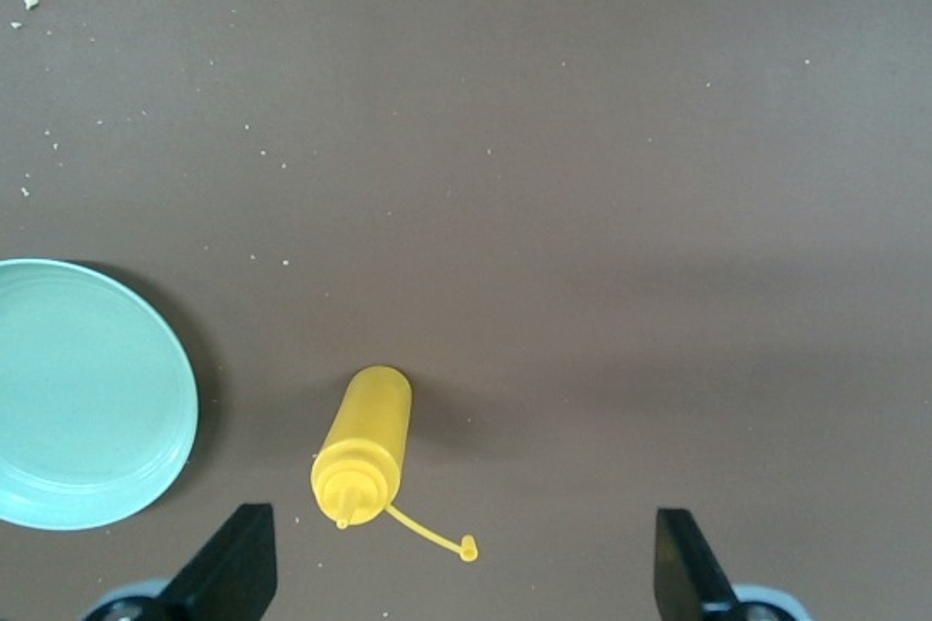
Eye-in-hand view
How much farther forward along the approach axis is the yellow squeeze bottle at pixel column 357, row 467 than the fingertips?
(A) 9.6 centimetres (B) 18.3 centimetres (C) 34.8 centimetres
B
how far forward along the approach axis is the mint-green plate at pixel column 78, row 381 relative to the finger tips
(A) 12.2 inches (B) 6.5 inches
A
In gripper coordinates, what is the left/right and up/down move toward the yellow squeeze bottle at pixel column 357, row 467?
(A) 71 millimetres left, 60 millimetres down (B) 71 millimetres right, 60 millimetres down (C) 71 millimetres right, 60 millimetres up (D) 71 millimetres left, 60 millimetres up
A
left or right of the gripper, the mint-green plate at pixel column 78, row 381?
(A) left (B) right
A
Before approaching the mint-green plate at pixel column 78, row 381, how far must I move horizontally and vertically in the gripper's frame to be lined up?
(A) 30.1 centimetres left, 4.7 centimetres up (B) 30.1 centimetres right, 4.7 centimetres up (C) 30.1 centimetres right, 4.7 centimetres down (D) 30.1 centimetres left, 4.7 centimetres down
D
